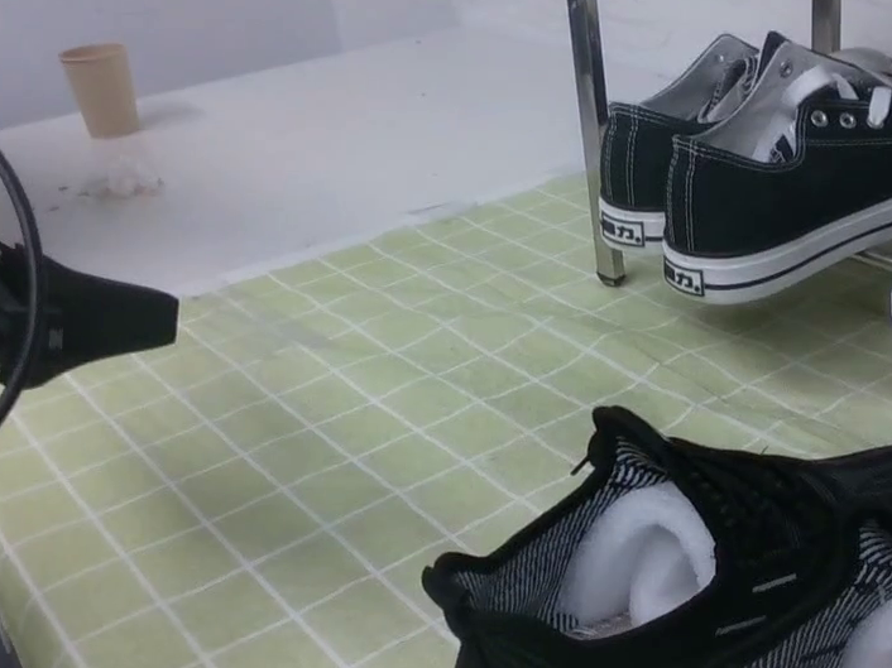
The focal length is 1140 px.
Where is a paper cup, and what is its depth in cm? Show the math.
Location: (97, 63)
Edges: (91, 45), (111, 138)
Size in pixels = √((111 - 91)² + (138 - 45)²) = 95 px
Physical size ≈ 10.5 cm
Depth = focal length × physical size / size in pixels = 1140 × 10.5 / 95 = 126.0 cm
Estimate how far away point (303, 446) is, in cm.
61.8
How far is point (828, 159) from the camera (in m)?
0.603
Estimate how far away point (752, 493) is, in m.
0.400
